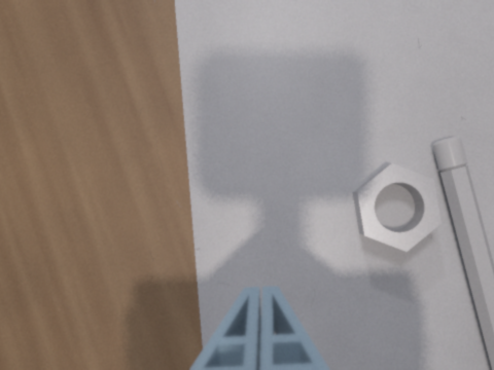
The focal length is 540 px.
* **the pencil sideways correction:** 7.1 cm to the right.
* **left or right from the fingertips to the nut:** Right.
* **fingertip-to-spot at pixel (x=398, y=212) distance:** 9.6 cm.
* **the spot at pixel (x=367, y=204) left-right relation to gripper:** Right.
